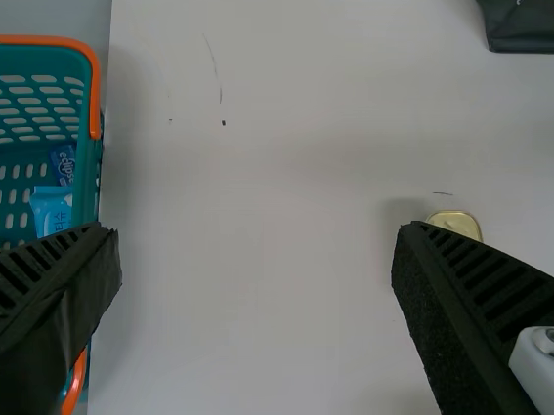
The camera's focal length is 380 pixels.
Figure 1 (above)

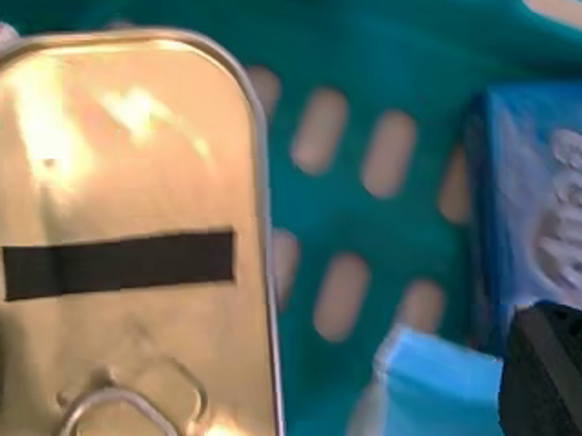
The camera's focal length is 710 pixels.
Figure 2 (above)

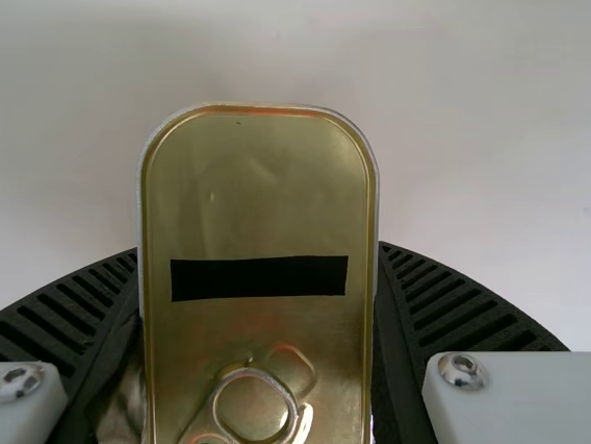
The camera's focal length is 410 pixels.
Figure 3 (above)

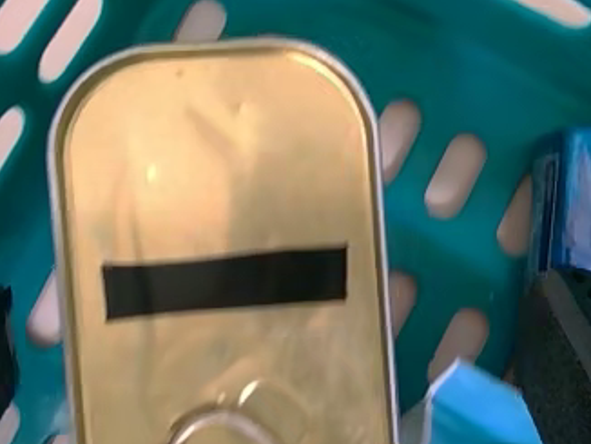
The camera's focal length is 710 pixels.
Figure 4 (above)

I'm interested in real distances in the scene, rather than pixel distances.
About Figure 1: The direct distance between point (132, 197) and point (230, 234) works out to 10.7 cm.
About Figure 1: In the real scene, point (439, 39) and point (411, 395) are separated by 43.2 cm, point to point.
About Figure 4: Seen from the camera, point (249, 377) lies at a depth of 12.2 cm.
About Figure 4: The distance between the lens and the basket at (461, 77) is 17.2 cm.
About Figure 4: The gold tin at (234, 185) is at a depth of 12.2 cm.
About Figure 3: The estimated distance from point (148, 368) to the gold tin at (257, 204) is 4.6 cm.
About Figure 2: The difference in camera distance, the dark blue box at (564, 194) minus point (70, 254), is 3.4 cm.
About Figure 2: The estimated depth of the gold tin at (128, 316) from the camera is 12.3 cm.
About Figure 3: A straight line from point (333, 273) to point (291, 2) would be 13.0 cm long.
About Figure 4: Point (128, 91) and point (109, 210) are 2.1 cm apart.
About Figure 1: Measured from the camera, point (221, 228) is 38.8 cm away.
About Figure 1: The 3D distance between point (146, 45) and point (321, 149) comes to 24.3 cm.
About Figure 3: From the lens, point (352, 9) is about 17.8 cm away.
